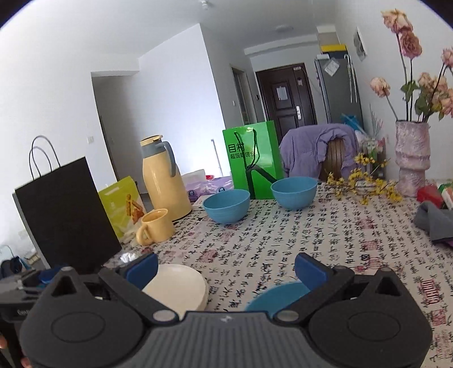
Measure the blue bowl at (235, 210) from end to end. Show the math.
Physical size ≈ 12.7 cm
Edge pixels: (206, 212), (249, 202)
Size in the image = √((249 - 206)² + (212 - 202)²) = 44 px
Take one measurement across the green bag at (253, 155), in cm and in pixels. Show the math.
Physical size ≈ 27.0 cm
Edge pixels: (247, 124), (262, 198)
Size in the image = √((262 - 247)² + (198 - 124)²) = 76 px
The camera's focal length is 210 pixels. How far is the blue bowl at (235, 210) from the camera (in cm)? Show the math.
Depth = focal length · physical size / size in the image = 210 · 12.7 / 44 = 60.6 cm
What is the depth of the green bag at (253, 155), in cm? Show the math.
Depth = focal length · physical size / size in the image = 210 · 27.0 / 76 = 74.6 cm
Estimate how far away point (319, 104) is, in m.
4.007
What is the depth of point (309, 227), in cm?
52.0
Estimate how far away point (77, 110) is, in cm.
210.4
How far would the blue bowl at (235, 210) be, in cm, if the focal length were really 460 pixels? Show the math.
Depth = focal length · physical size / size in the image = 460 · 12.7 / 44 = 132.8 cm
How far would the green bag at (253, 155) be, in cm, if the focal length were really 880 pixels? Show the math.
Depth = focal length · physical size / size in the image = 880 · 27.0 / 76 = 312.6 cm
